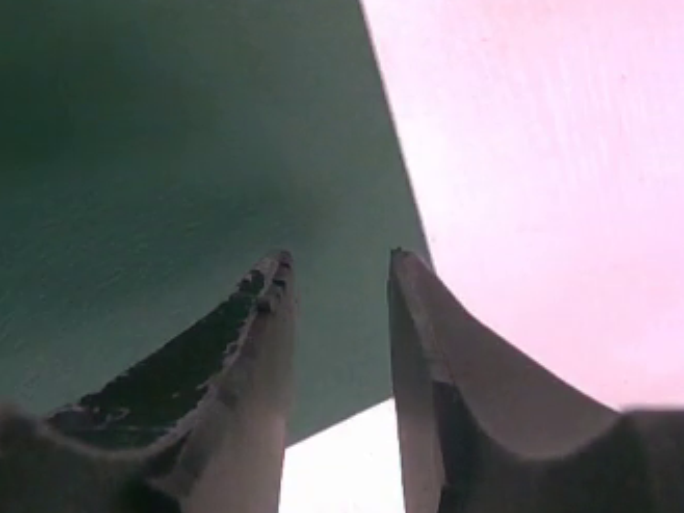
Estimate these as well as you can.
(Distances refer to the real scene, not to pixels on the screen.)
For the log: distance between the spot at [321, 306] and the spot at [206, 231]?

~1.3 inches

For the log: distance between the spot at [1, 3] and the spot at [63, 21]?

~0.4 inches

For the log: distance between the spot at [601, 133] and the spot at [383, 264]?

~2.6 inches

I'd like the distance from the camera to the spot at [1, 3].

~5.8 inches

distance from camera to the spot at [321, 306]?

~7.6 inches

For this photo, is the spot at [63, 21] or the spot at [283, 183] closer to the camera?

the spot at [63, 21]

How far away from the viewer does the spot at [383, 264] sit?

~7.6 inches

